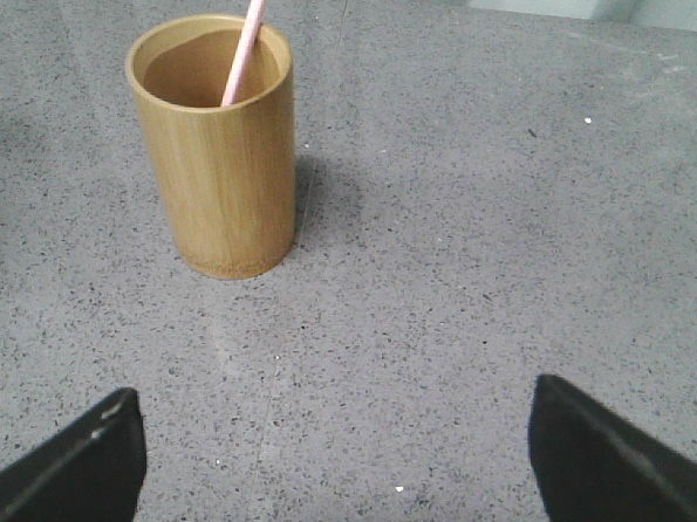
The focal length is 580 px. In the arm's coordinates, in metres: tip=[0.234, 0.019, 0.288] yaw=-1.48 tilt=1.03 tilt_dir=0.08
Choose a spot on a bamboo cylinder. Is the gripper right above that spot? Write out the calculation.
Bamboo cylinder: pixel (224, 164)
Going straight down, the gripper lands: below the image
Gap right in the image ~ -0.055 m
Gap up in the image ~ 0.167 m
Image right, in the arm's axes = (cos(yaw), sin(yaw)) = (cos(-1.48), sin(-1.48)) = (0.091, -0.996)
Image up, in the arm's axes = (-sin(yaw), cos(yaw)) = (0.996, 0.091)
Move = gap right * image right + gap up * image up = -0.055 * (0.091, -0.996) + 0.167 * (0.996, 0.091) = (0.161, 0.070) m
Target = tip + move = (0.234, 0.019) + (0.161, 0.070) = (0.395, 0.089) m
Length of the move = sqrt(0.161**2 + 0.070**2) = 0.176 m
Lined up (within 0.02 m)? 0.176 >= 0.02, so no
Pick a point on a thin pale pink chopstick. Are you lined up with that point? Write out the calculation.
Thin pale pink chopstick: pixel (252, 22)
Going straight down, the gripper lands: below the image
Gap right in the image ~ -0.043 m
Gap up in the image ~ 0.235 m
Image right, in the arm's axes = (cos(yaw), sin(yaw)) = (cos(-1.48), sin(-1.48)) = (0.091, -0.996)
Image up, in the arm's axes = (-sin(yaw), cos(yaw)) = (0.996, 0.091)
Move = gap right * image right + gap up * image up = -0.043 * (0.091, -0.996) + 0.235 * (0.996, 0.091) = (0.230, 0.064) m
Target = tip + move = (0.234, 0.019) + (0.230, 0.064) = (0.464, 0.083) m
Length of the move = sqrt(0.230**2 + 0.064**2) = 0.239 m
Lined up (within 0.02 m)? 0.239 >= 0.02, so no
